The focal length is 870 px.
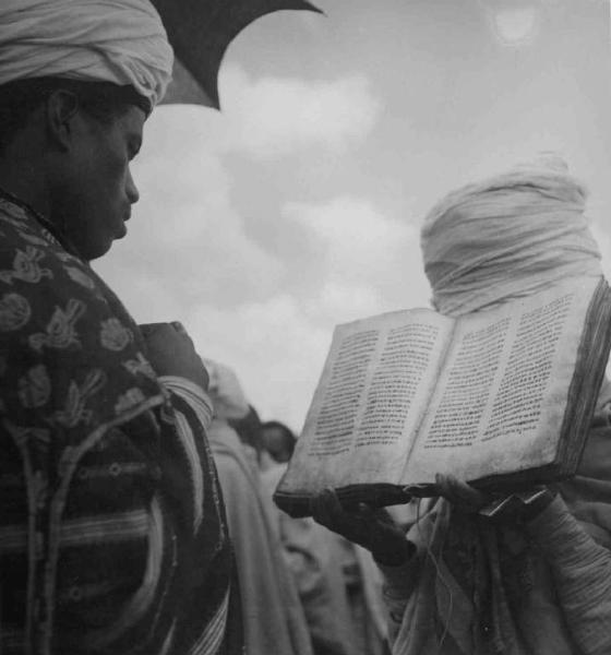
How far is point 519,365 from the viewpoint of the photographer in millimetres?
1331

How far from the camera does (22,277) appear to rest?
92 cm

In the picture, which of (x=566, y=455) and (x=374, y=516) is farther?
(x=374, y=516)

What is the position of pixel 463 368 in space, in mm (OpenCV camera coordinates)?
(258, 67, 1434)

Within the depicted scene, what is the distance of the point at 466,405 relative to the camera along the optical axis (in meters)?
1.36

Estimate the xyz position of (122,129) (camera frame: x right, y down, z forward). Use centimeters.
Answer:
(-24, -26, 113)

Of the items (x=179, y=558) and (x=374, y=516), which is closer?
(x=179, y=558)

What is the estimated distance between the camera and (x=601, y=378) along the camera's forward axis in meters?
1.27

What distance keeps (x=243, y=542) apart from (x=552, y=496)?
1.22m

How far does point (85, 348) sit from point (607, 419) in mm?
888

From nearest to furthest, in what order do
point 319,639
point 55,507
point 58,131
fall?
point 55,507 → point 58,131 → point 319,639

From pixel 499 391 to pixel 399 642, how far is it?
0.46m

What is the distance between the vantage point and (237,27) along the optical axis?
2100 mm

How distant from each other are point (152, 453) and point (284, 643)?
55.0 inches

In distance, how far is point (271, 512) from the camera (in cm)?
246

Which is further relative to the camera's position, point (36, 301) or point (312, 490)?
point (312, 490)

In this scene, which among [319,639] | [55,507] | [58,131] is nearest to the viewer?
[55,507]

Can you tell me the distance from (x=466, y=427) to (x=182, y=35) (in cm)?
122

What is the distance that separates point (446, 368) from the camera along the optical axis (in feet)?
4.78

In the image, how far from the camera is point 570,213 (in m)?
1.54

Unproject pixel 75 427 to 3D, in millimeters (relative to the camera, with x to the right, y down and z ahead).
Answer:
(-228, 99, 868)

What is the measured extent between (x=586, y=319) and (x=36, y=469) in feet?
2.64

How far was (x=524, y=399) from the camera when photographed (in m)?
1.27
